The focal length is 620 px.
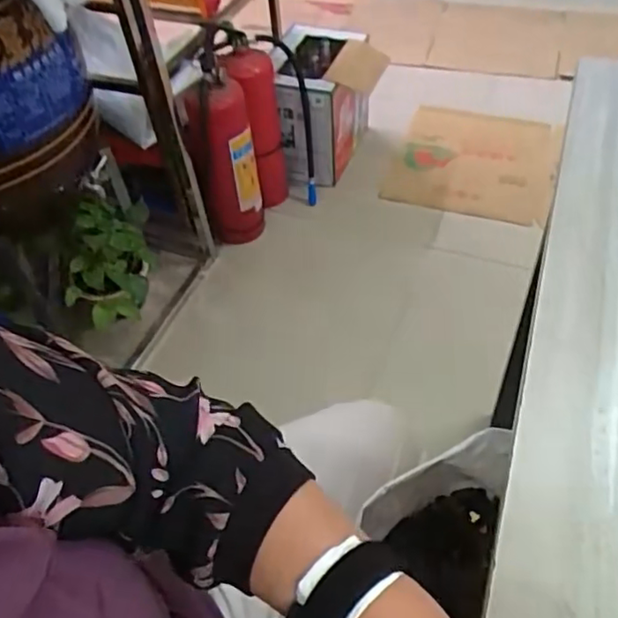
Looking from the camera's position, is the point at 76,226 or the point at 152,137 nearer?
the point at 76,226

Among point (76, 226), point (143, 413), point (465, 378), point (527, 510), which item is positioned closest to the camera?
point (143, 413)

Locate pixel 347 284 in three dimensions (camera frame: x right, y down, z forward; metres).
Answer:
(0.097, -0.062, 1.538)

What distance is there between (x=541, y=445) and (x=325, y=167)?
1417 mm

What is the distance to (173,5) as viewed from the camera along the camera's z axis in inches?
59.25

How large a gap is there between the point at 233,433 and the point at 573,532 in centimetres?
19.9

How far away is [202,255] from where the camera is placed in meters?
1.608

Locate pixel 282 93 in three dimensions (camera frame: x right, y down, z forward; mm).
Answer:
(-69, -561, 1601)

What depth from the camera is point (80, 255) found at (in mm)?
1270

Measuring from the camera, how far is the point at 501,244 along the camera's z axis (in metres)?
1.495

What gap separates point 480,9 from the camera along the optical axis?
89.70 inches

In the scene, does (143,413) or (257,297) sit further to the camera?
(257,297)

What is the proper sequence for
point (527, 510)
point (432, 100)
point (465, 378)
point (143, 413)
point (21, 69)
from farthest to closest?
point (432, 100), point (465, 378), point (21, 69), point (527, 510), point (143, 413)

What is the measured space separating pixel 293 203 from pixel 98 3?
0.701 m

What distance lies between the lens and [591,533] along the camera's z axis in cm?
34.5

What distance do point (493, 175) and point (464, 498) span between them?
1.221m

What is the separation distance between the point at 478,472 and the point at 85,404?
0.406 m

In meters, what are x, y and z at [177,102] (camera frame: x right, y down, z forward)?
(-0.290, -0.455, 1.355)

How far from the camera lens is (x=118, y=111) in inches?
54.39

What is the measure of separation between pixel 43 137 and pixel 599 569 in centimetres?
101.9

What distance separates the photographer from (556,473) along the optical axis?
36.8cm

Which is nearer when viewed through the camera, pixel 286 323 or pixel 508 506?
pixel 508 506

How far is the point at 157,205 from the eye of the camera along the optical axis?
1561 millimetres
